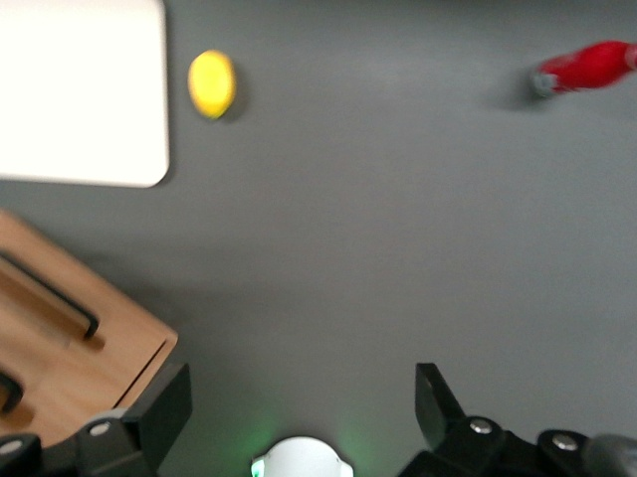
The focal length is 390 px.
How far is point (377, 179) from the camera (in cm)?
58.6
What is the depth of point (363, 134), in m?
0.57
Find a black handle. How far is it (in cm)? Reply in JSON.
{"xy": [12, 387], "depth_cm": 35.7}
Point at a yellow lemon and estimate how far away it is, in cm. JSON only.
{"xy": [211, 75], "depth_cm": 50.6}
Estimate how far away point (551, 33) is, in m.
0.54
